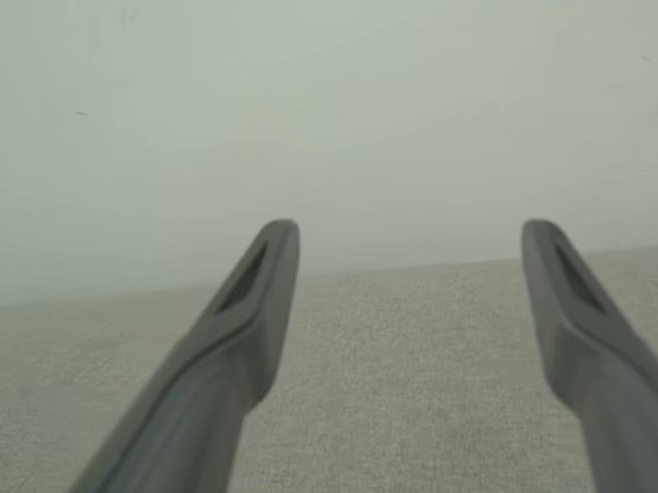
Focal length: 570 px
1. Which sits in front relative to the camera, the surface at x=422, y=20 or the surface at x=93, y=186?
the surface at x=422, y=20
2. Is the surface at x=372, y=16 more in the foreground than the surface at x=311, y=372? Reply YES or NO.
NO
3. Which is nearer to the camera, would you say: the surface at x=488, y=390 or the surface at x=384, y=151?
the surface at x=488, y=390
